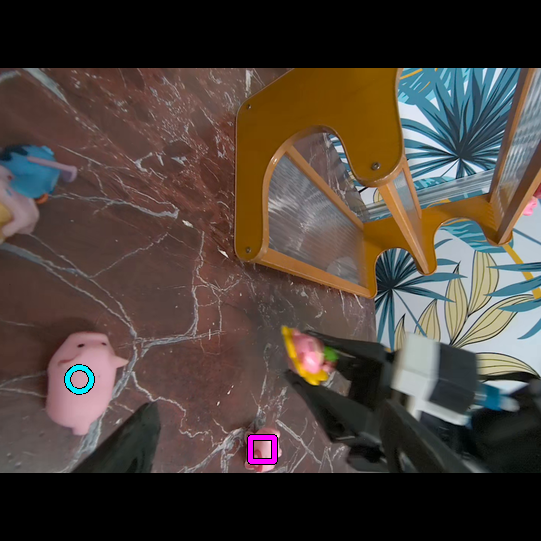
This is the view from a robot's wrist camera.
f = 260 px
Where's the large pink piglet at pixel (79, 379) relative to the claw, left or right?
Left
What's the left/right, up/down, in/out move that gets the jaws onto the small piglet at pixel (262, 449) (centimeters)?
Left 0.6 centimetres, then down 16.7 centimetres, then forward 8.1 centimetres
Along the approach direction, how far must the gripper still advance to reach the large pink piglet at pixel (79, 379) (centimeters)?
Around 3.4 centimetres
